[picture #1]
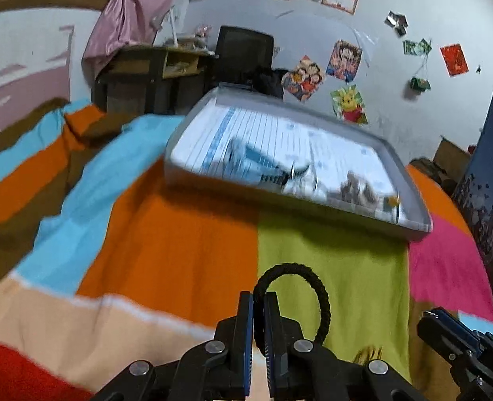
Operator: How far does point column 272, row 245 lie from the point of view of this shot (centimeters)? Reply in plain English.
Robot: The distance between the lens and point column 272, row 245 is 24.7 centimetres.
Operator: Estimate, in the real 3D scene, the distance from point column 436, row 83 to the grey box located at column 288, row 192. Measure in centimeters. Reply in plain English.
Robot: The segment joining point column 436, row 83 and the grey box located at column 288, row 192 has a length of 253.8 centimetres.
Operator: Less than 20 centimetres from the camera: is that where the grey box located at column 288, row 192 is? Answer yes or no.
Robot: no
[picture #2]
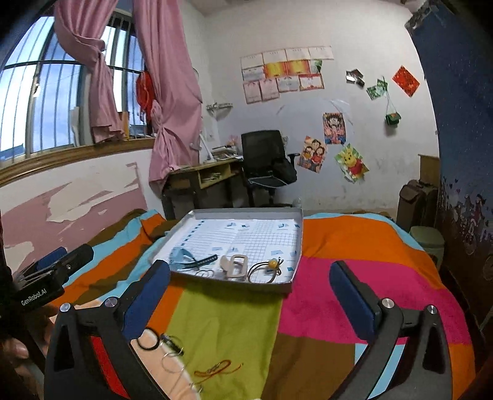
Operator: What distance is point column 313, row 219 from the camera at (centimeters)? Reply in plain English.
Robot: Point column 313, row 219 appears at a camera distance of 52.6 centimetres.
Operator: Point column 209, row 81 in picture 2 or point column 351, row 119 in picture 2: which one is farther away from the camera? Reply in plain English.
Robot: Measured from the camera, the farther of point column 209, row 81 in picture 2 and point column 351, row 119 in picture 2 is point column 209, row 81 in picture 2.
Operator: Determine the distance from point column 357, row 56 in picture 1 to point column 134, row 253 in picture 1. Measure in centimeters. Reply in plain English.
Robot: As the crow flies, point column 357, row 56 in picture 1 to point column 134, row 253 in picture 1 is 223.4 centimetres.
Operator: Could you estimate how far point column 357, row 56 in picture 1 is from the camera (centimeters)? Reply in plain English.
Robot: The estimated depth of point column 357, row 56 in picture 1 from the camera is 168.0 centimetres.
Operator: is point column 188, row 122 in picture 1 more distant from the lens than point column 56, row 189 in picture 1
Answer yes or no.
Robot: no
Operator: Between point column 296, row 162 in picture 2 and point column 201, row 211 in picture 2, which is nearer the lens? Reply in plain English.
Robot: Of the two, point column 201, row 211 in picture 2 and point column 296, row 162 in picture 2, the one nearest the camera is point column 201, row 211 in picture 2.
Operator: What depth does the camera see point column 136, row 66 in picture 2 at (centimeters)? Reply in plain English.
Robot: Along the camera's viewing axis, point column 136, row 66 in picture 2 is 101.7 centimetres out.
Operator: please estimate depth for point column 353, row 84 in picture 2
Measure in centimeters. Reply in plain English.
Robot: Point column 353, row 84 in picture 2 is at a depth of 154.4 centimetres.
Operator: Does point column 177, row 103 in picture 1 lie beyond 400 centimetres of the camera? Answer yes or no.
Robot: no
